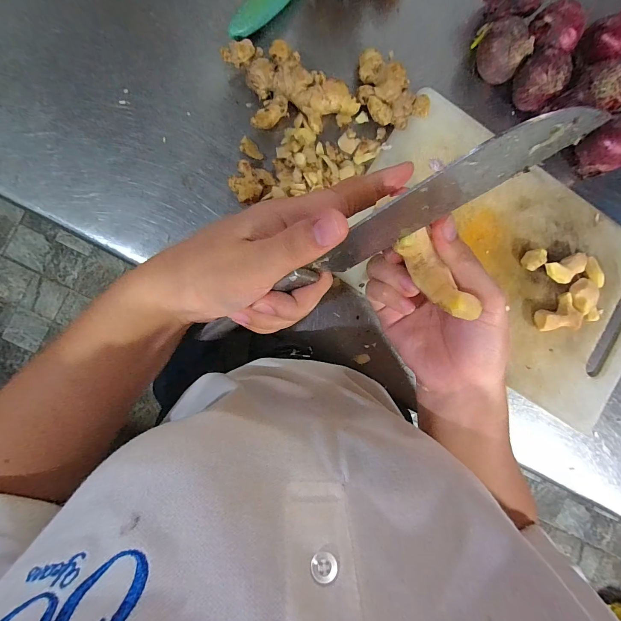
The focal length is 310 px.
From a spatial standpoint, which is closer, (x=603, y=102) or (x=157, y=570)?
(x=157, y=570)

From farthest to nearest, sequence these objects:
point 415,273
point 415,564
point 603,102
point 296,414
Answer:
point 603,102
point 296,414
point 415,273
point 415,564

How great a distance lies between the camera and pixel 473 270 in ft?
0.578

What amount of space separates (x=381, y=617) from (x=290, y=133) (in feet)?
1.320

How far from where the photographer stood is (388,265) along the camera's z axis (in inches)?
7.79

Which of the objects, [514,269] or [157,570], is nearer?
[157,570]

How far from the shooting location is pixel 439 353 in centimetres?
20.2

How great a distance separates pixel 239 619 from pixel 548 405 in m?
0.415

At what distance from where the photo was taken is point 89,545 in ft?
0.413

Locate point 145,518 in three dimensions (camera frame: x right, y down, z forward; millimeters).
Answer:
(-70, 88, 133)

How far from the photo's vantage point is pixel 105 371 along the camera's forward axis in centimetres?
19.3

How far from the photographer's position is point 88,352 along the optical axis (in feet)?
0.597

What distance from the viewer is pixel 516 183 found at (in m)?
0.389

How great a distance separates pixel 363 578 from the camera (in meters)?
0.132

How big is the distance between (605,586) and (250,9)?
2.414 metres

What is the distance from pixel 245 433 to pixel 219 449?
1.7 centimetres

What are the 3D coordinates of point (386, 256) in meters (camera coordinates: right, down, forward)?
(0.048, -0.034, 0.198)

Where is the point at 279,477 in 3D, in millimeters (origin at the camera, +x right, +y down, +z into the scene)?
(-15, 84, 159)

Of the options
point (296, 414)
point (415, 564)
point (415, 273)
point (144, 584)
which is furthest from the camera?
point (296, 414)

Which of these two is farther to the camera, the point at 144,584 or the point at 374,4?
the point at 374,4

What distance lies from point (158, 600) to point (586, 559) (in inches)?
82.28

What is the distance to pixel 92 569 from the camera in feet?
0.398

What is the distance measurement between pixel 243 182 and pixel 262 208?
0.208 m
